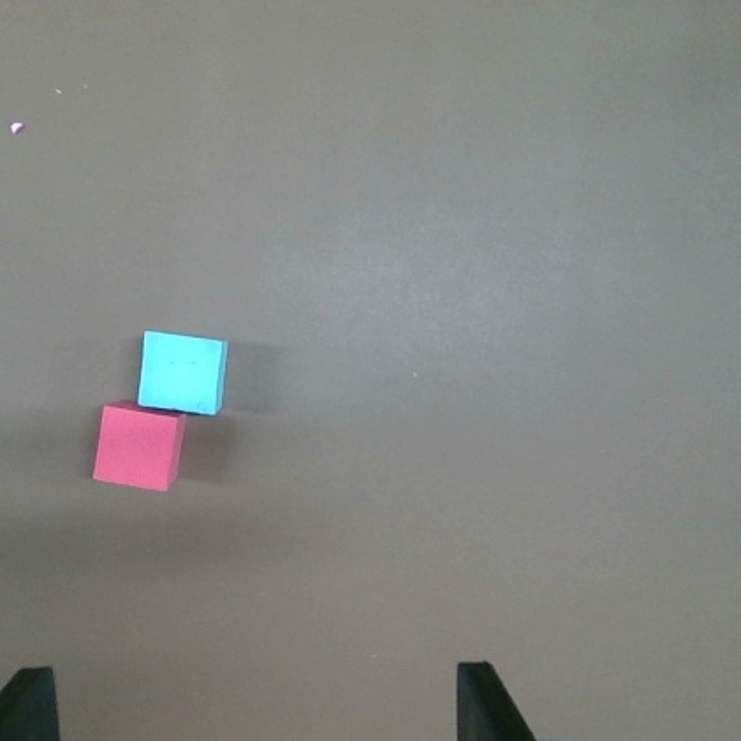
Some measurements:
Prompt: Considering the gripper fingers open to 200 mm, is the light blue block seen at (183, 368) too wide to fit between them?
(A) No
(B) Yes
Response: A

Prompt: Is the red block seen at (141, 439) too wide for gripper fingers that max out at 30 mm?
(A) No
(B) Yes
Response: B

Prompt: Would the light blue block seen at (183, 368) need to be nudged right or left to be horizontally centred in the image?
(A) right
(B) left
Response: A

Prompt: Imagine sliding the red block seen at (141, 439) to where the light blue block seen at (183, 368) is: how far left/right, up/down and forward/back does it go, by the camera's axes?
(A) right: 34 mm, then up: 55 mm, then back: 5 mm
(B) right: 34 mm, then down: 55 mm, then back: 5 mm
(C) left: 34 mm, then up: 55 mm, then back: 5 mm
(D) left: 34 mm, then down: 55 mm, then back: 5 mm
Response: A

